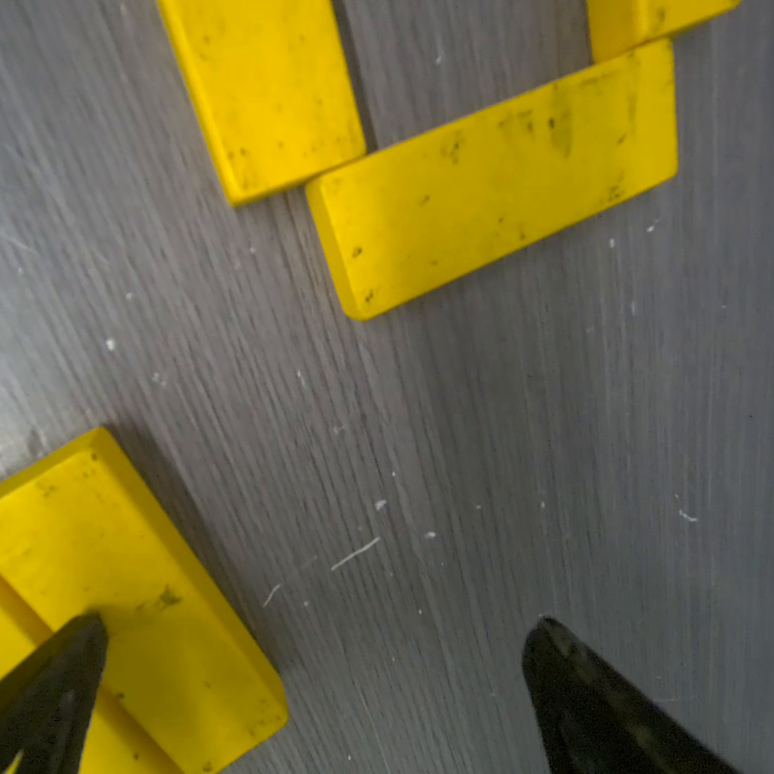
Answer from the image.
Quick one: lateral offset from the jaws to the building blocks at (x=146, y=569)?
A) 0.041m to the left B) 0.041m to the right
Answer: A)
